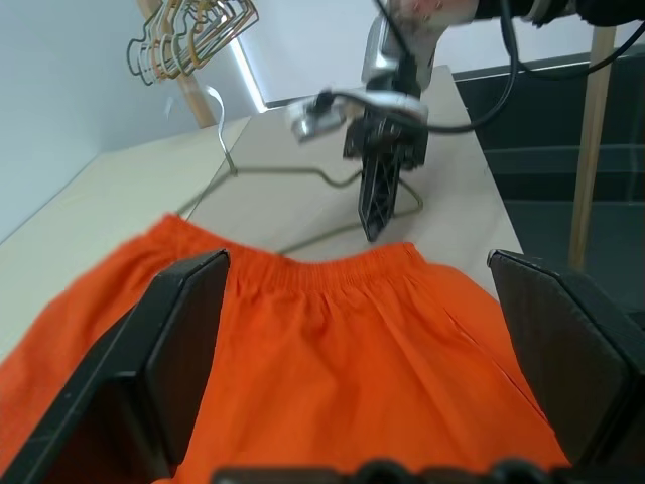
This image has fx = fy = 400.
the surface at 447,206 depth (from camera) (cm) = 38.7
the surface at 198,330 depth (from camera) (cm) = 7.8
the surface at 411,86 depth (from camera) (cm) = 33.5
